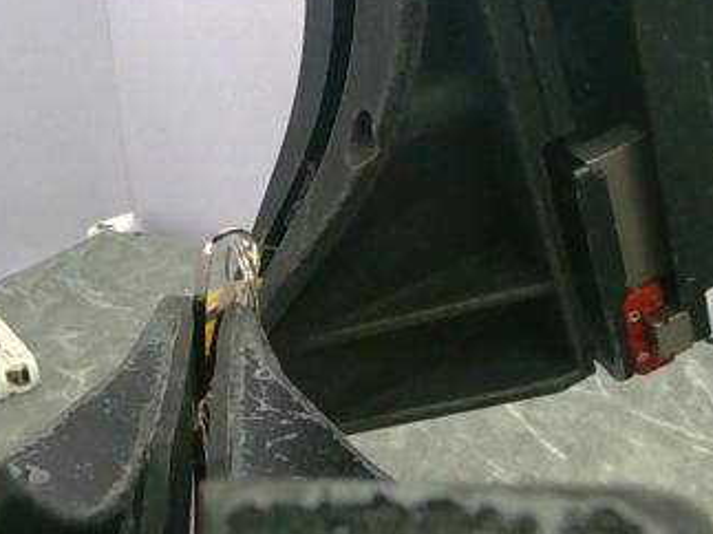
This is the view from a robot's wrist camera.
I'd like the distance from the camera to point column 511, row 153. Answer in inches.
5.6

I'd like the distance from the camera to point column 219, row 7. Answer in inches.
33.8

I'd like the distance from the camera to point column 530, row 102. Answer in inches.
5.4

I'd like the distance from the camera to point column 455, row 107. Answer in inches.
5.6

I'd like the distance from the camera to point column 621, row 31. Answer in inches.
5.0

